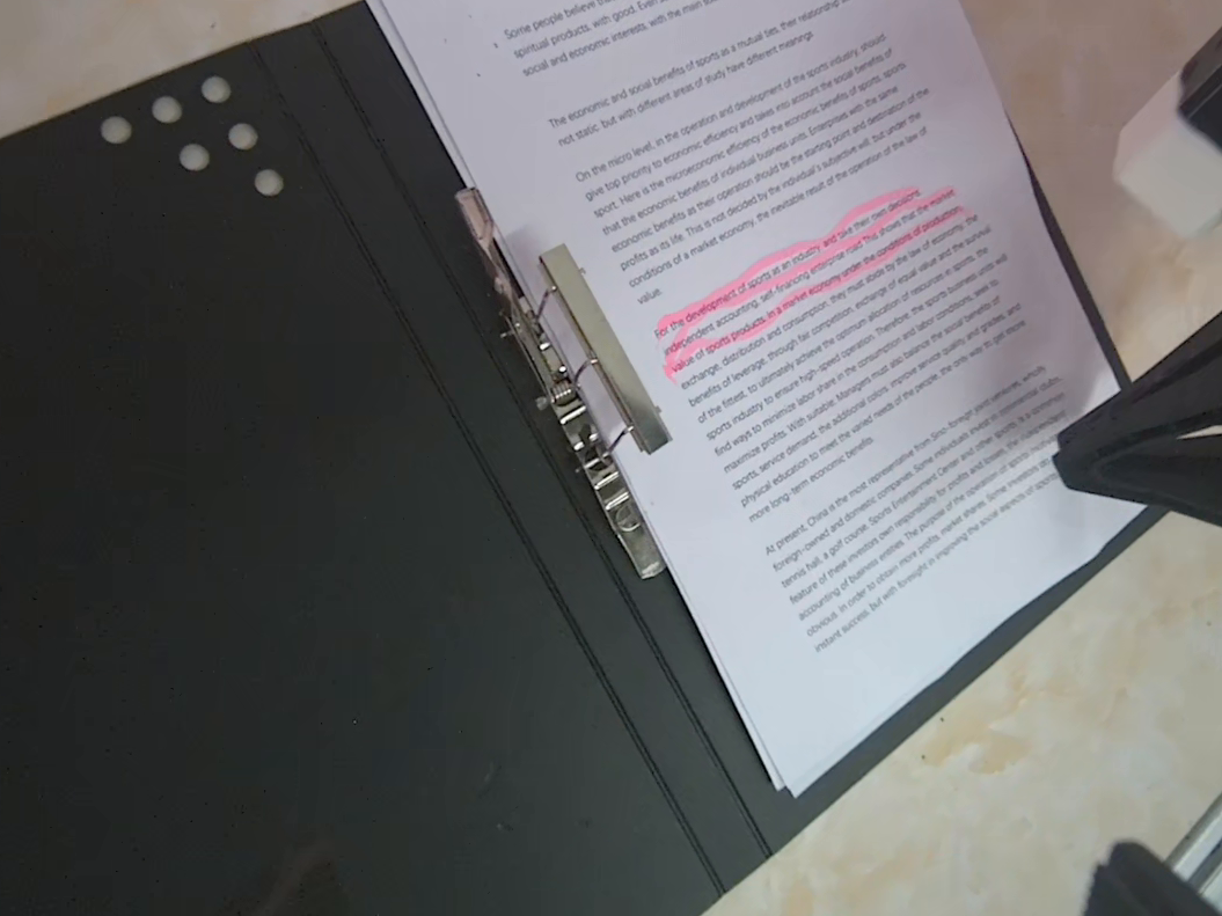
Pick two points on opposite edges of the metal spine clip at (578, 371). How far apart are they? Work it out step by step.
Physical size ≈ 3.1 cm
Opposite edges: (541, 392), (620, 348)
Size in pixels = √((620 − 541)² + (392 − 348)²) = 90 px
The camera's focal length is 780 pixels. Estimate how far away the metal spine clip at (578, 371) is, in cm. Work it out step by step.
Distance from the camera = focal length × physical size ÷ size in pixels = 780 × 3.1 ÷ 90 = 26.9 cm
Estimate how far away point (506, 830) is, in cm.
25.3
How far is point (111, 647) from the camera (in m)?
0.223
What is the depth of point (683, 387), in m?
0.279
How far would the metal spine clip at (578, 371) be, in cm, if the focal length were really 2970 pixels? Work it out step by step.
Distance from the camera = focal length × physical size ÷ size in pixels = 2970 × 3.1 ÷ 90 = 102.3 cm
